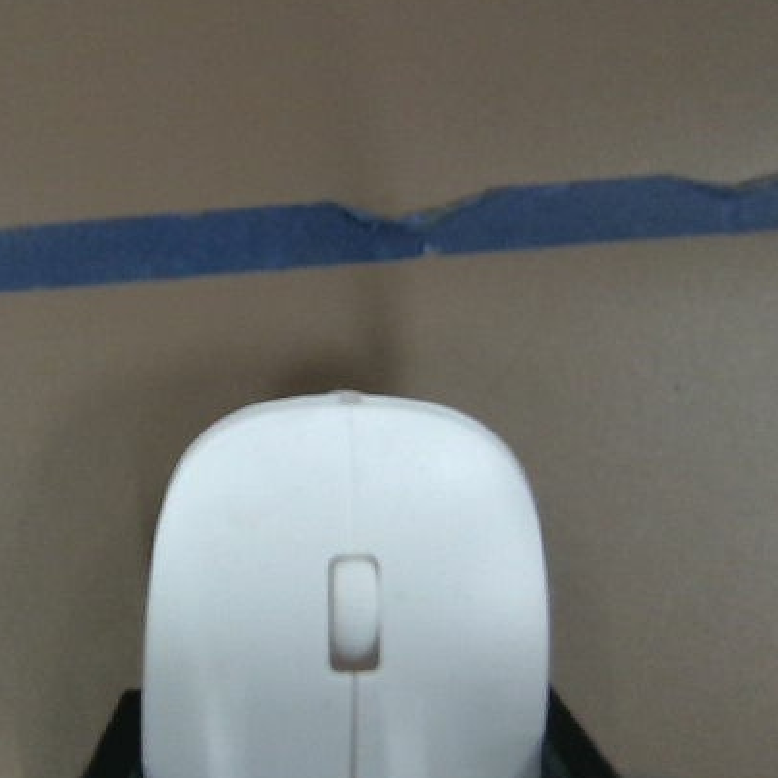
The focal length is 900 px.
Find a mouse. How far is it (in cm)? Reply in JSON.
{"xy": [344, 699], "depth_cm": 12.0}
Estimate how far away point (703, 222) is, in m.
0.146
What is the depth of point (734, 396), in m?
0.153
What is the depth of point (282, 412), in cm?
12.2
